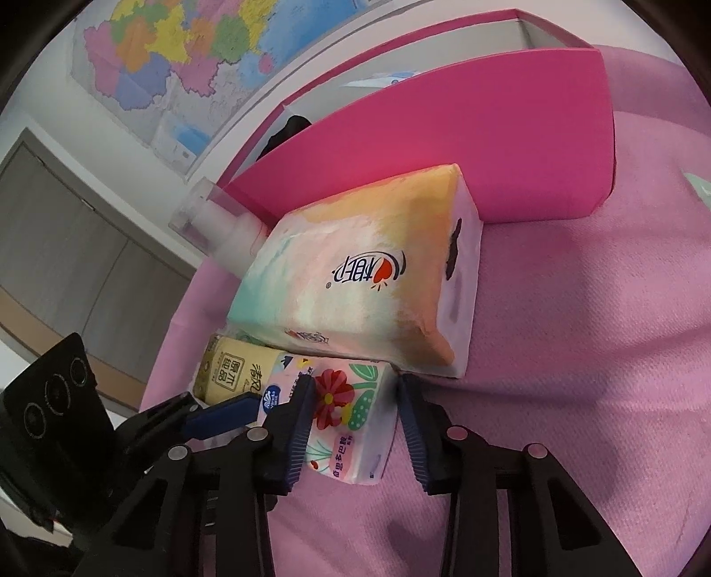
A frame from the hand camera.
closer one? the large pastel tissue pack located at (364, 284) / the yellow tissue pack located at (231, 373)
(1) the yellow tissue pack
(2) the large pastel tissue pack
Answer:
(2) the large pastel tissue pack
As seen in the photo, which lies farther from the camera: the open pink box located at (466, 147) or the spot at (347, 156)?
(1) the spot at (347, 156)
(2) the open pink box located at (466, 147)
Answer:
(1) the spot at (347, 156)
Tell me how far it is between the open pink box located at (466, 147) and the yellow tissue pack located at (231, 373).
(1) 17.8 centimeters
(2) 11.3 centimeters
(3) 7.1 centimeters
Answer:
(1) 17.8 centimeters
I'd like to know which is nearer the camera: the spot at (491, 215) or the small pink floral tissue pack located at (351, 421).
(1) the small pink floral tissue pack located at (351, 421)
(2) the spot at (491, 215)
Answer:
(1) the small pink floral tissue pack located at (351, 421)
